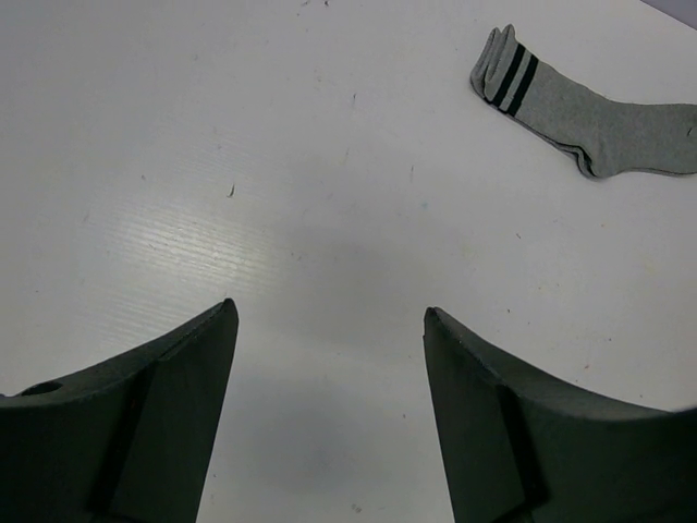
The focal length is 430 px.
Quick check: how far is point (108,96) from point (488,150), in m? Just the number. 0.348
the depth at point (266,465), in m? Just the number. 0.337
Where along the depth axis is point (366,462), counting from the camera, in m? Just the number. 0.358
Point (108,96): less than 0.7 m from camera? Yes
